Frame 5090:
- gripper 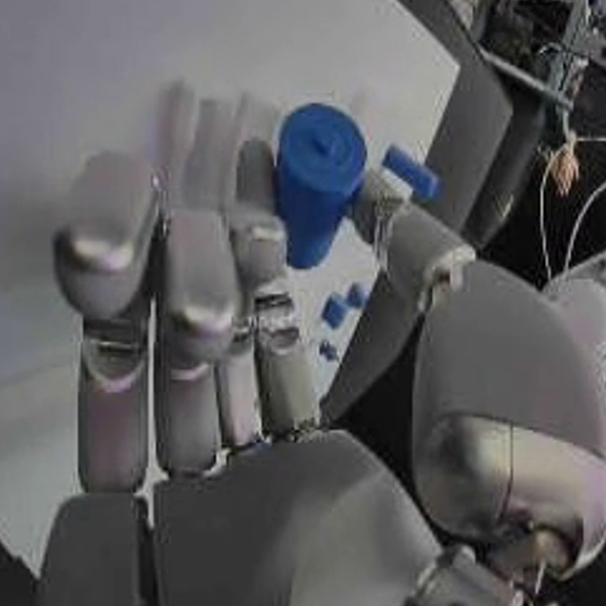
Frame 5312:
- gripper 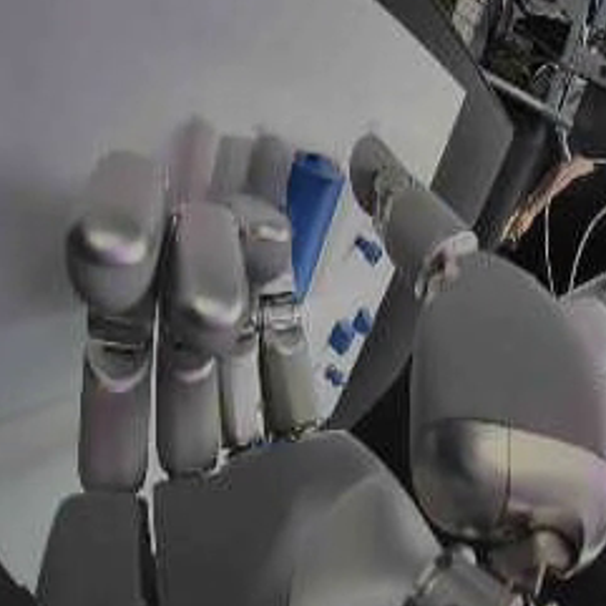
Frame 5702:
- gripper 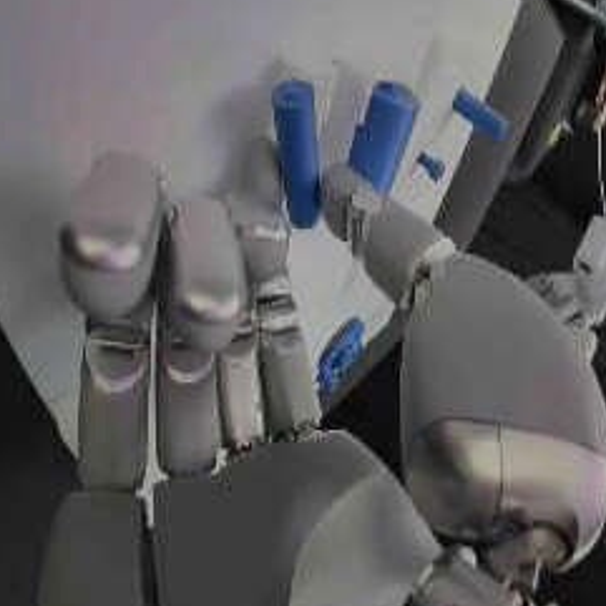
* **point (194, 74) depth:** 9.4 cm
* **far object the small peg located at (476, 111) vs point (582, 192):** point (582, 192)
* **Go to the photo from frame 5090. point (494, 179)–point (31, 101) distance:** 146.3 cm
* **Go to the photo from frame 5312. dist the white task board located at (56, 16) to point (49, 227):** 5.4 cm
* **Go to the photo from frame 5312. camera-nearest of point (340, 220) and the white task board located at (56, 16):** the white task board located at (56, 16)
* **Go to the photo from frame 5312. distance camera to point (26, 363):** 11.0 cm
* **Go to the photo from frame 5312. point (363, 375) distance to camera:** 51.5 cm
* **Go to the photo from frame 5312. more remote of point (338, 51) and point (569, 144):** point (569, 144)
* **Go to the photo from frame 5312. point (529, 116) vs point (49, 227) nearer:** point (49, 227)
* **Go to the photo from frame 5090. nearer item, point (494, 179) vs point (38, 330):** point (38, 330)
